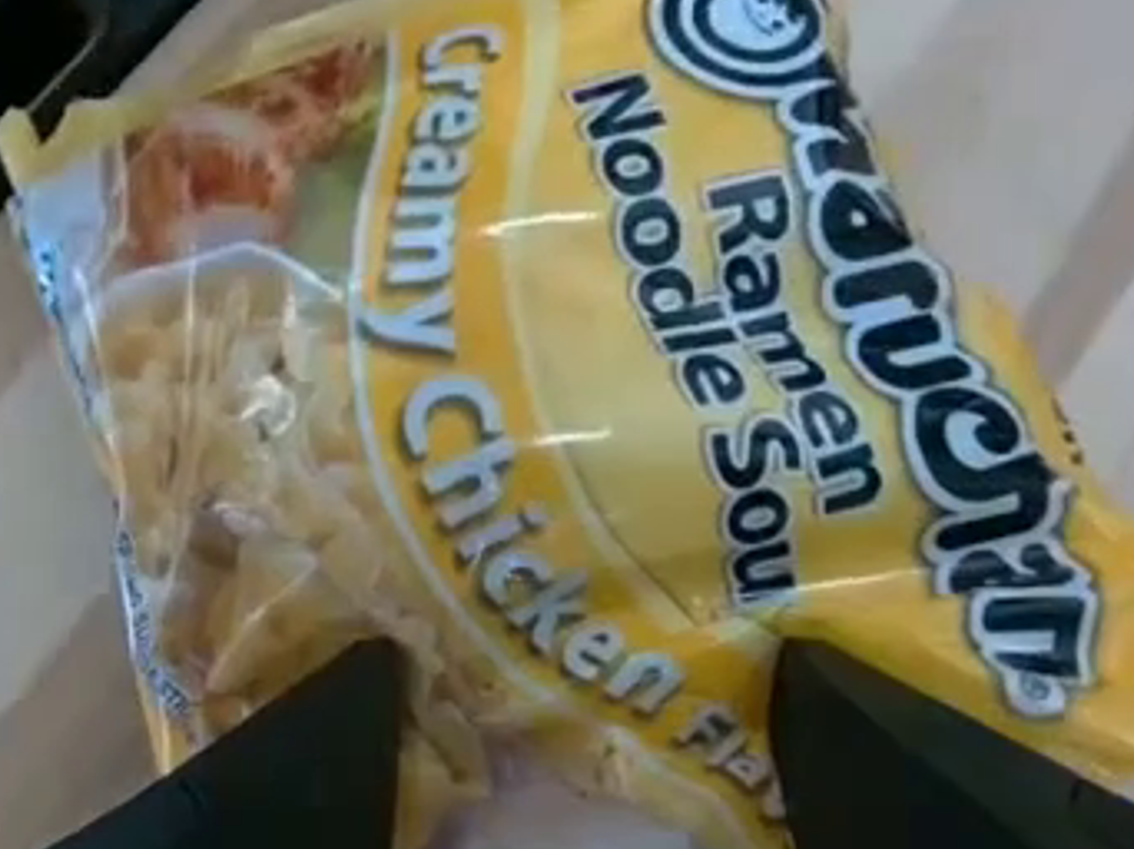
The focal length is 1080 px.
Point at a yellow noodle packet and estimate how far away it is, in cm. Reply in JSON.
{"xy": [565, 406], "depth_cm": 9.5}
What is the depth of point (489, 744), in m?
0.097
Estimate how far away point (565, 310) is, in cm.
9.7
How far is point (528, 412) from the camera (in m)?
0.095
